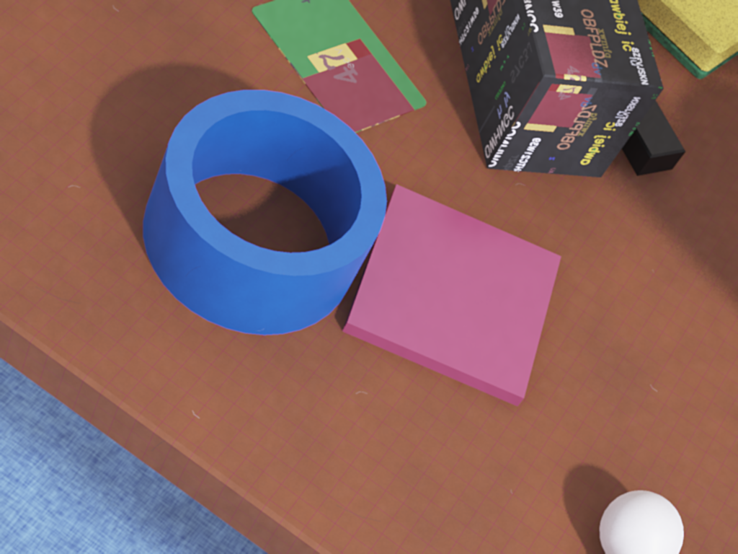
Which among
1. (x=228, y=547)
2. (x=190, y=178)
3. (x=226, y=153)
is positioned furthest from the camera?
(x=228, y=547)

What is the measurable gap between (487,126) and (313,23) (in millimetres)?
103

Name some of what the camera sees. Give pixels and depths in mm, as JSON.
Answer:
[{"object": "tile", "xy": [454, 296], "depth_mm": 780}, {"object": "card", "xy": [340, 60], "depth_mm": 848}]

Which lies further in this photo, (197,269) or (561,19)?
(561,19)

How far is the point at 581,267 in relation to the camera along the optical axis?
82.4cm

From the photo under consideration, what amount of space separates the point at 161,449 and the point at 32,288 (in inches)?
3.47

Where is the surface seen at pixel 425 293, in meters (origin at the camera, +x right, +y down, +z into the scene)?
(0.026, 0.007, 0.775)

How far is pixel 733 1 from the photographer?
93.0 cm

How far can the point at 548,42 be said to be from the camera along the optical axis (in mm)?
794

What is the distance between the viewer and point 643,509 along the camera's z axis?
0.714m

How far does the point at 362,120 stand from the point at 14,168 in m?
0.176

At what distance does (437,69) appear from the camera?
867 millimetres

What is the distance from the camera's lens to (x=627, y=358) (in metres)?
0.801

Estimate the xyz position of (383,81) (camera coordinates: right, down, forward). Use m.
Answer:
(0.007, -0.098, 0.849)

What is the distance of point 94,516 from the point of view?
1425mm

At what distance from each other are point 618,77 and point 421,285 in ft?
0.446

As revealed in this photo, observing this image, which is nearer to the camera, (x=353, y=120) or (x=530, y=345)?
(x=530, y=345)

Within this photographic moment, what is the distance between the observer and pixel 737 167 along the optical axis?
896mm
